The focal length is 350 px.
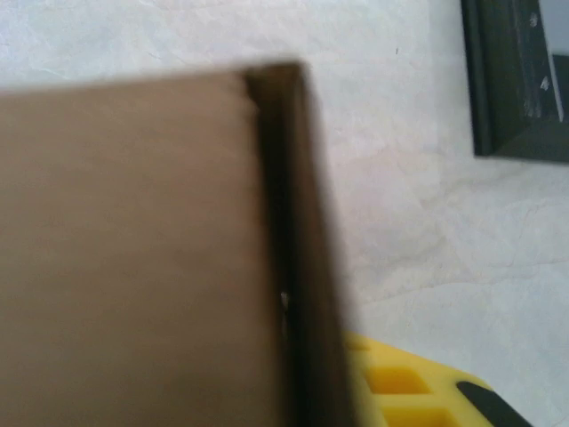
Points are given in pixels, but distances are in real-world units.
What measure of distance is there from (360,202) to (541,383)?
0.393ft

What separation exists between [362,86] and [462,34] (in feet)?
0.272

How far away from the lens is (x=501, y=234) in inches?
7.29

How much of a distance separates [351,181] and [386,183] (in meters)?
0.019

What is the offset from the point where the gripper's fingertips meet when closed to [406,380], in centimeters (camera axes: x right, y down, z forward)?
(2.4, -0.2, -2.3)

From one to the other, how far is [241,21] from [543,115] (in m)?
0.180

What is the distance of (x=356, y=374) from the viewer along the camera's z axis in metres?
0.065

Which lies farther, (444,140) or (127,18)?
(127,18)

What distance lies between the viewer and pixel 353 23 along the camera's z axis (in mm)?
228

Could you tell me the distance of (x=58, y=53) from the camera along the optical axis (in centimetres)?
21.3

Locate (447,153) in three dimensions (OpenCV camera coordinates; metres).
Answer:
(0.096, -0.035, 0.200)

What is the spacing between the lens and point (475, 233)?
0.185 m

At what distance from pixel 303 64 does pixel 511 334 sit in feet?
0.613

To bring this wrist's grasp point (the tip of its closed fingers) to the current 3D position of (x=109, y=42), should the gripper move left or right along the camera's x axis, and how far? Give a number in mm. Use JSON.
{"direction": "left", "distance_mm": 108}

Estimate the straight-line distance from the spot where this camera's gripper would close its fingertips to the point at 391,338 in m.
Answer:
0.094

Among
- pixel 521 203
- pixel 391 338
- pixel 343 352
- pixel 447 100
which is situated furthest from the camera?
pixel 447 100

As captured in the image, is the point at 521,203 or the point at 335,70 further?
the point at 335,70

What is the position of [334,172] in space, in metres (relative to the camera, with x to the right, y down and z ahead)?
(0.030, -0.024, 0.194)

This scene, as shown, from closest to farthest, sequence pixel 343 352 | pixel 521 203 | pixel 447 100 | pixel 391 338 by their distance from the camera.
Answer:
pixel 343 352 → pixel 391 338 → pixel 521 203 → pixel 447 100

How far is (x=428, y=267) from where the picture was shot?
17.8cm

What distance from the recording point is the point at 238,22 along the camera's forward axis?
0.225 meters

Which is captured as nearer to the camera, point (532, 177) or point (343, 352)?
point (343, 352)

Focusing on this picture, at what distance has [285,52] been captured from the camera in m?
0.219

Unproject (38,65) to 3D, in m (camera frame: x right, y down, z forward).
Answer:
(-0.147, -0.091, 0.210)

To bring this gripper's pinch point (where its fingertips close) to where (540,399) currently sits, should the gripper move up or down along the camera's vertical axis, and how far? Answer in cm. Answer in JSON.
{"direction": "down", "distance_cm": 5.0}

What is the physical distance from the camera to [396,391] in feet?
0.235

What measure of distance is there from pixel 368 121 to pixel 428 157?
4.0 cm
